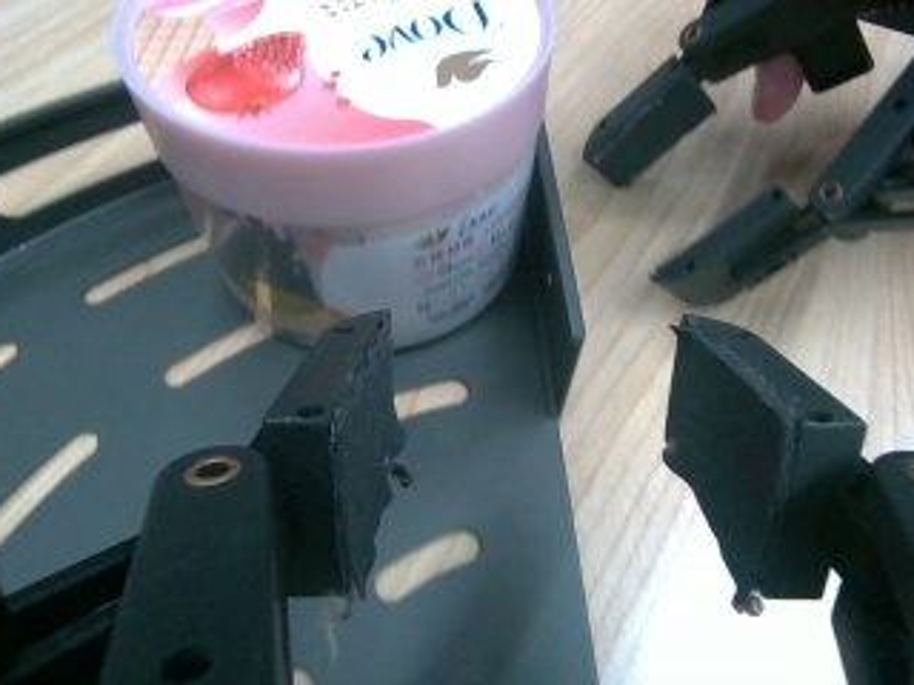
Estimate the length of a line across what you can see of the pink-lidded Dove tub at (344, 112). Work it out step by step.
Physical size ≈ 7.9 cm
Edge pixels: (172, 174), (529, 174)
Apparent size = 529 − 172 = 357 px
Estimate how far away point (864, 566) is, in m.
0.066
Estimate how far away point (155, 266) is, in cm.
18.3
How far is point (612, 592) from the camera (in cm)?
14.0
